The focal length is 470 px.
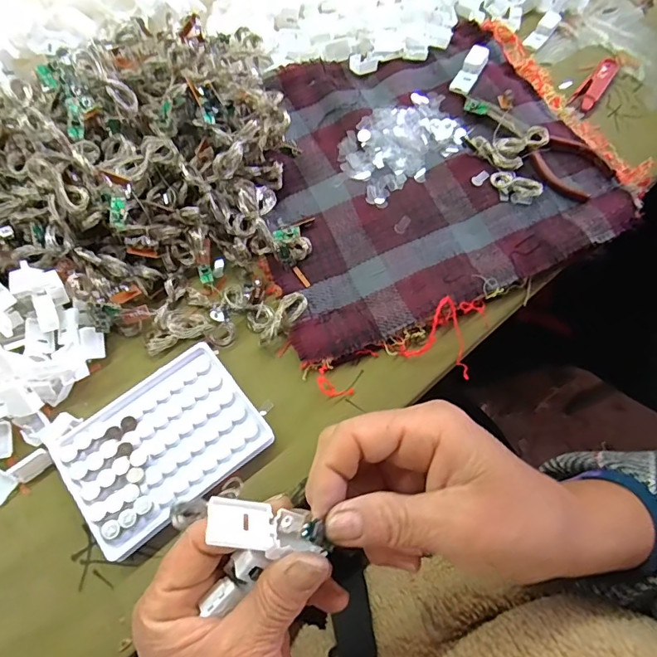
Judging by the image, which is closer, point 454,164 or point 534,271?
point 534,271

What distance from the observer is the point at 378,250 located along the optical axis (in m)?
0.393

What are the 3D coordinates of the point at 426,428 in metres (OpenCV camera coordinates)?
(0.042, 0.042, 0.198)

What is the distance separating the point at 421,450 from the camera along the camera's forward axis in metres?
0.198

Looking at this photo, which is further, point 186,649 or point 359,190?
point 359,190

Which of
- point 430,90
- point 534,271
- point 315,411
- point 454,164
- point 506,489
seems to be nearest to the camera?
point 506,489

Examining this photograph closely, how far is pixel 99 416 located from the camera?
1.101ft

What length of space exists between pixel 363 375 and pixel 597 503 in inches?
7.18

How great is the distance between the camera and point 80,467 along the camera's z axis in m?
0.319

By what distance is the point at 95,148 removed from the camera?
360mm

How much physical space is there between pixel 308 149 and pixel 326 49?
13.0 centimetres

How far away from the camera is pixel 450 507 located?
0.187m

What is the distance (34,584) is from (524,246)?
43.7 cm

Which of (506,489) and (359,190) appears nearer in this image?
(506,489)

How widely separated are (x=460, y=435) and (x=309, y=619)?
29.1cm

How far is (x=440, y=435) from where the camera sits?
196 mm

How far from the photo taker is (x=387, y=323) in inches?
14.38

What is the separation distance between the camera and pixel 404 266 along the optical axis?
385 millimetres

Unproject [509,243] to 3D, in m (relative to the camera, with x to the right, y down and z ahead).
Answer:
(0.153, -0.072, 0.393)

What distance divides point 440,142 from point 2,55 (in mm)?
374

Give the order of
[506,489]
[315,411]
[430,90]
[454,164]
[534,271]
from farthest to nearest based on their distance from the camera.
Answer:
1. [430,90]
2. [454,164]
3. [534,271]
4. [315,411]
5. [506,489]

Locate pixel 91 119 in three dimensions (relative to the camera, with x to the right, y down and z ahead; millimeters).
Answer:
(-186, -164, 365)

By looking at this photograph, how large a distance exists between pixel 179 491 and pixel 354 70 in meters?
0.424
